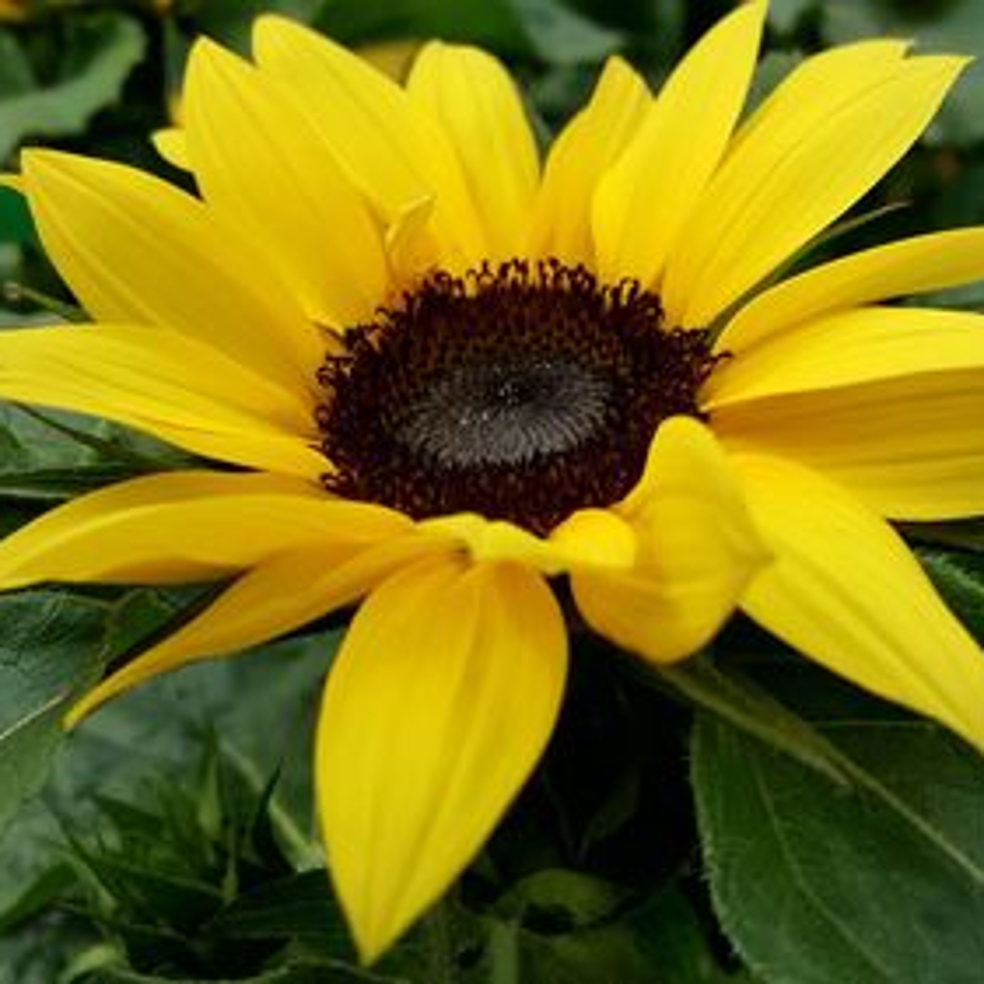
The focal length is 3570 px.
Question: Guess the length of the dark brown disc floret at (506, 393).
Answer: 1.8 inches.

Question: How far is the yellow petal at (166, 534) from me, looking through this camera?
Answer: 14.1 inches.

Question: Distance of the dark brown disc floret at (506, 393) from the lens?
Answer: 16.6 inches.

